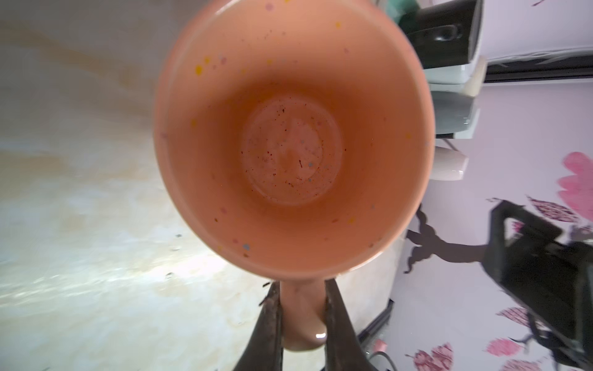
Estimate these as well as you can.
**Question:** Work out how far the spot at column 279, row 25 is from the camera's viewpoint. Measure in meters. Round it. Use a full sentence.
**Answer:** The depth of the spot at column 279, row 25 is 0.06 m.

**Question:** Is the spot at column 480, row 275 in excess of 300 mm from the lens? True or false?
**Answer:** True

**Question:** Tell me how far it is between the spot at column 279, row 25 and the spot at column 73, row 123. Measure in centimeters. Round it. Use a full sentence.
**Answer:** The segment joining the spot at column 279, row 25 and the spot at column 73, row 123 has a length of 11 cm.

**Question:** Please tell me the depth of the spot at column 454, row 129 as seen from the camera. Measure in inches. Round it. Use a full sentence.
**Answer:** The estimated depth of the spot at column 454, row 129 from the camera is 15 in.

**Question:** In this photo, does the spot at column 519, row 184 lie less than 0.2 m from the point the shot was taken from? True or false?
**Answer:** False

